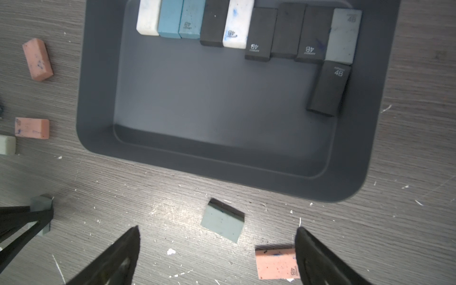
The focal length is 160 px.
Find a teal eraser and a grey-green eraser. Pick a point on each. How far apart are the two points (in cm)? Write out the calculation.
Teal eraser: at (170, 10), depth ≈ 17.1 cm
Grey-green eraser: at (220, 221), depth ≈ 17.7 cm
Difference in the image plane ≈ 22.0 cm
Depth difference = 17.7 − 17.1 = 0.6 cm
Straight-line distance = √(difference in the image plane² + depth difference²) = √(22.0² + 0.6²) = 22.0 cm
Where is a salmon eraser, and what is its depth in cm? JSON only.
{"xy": [35, 51], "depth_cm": 20.9}
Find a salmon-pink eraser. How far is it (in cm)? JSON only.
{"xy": [276, 261], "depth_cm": 16.7}
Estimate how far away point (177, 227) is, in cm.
19.6
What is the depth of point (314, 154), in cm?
16.2
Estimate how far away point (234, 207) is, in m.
0.183
